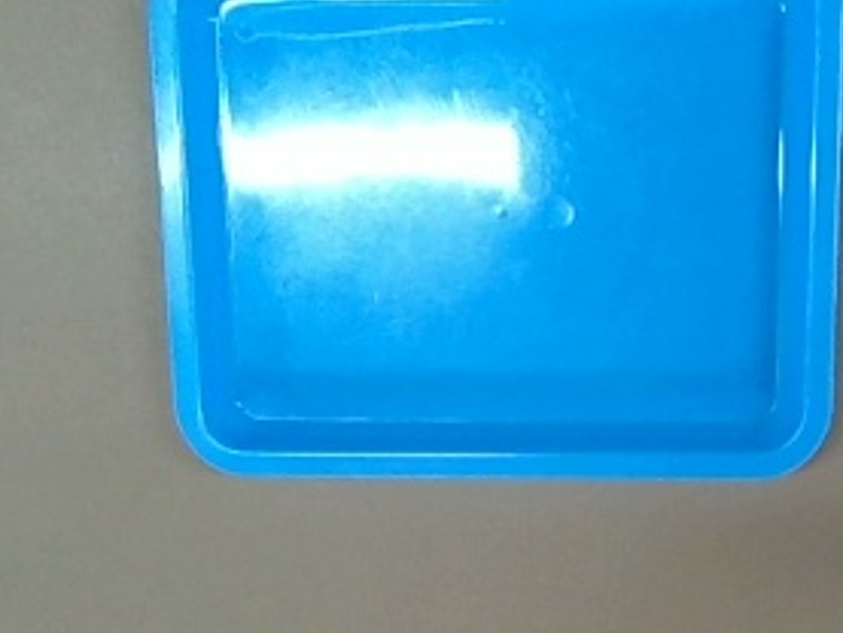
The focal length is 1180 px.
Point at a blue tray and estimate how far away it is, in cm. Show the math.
Location: (506, 181)
Opposite edges: (162, 200), (838, 200)
Apparent size = 838 − 162 = 676 px
Actual size ≈ 33.1 cm
Distance = focal length × actual size / apparent size = 1180 × 33.1 / 676 = 57.8 cm
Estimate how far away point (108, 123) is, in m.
0.602
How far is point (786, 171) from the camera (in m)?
0.588
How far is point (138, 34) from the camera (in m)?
0.593
